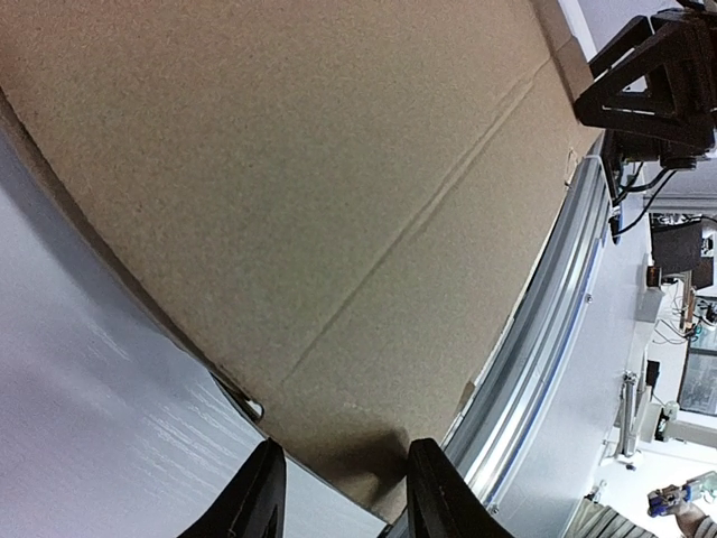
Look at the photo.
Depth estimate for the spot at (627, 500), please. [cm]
About 261.0 centimeters.
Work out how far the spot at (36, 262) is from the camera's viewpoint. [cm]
About 9.6 centimeters.
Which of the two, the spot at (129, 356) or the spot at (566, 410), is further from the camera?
The spot at (566, 410).
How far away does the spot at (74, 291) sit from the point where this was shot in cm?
About 10.5 centimeters.
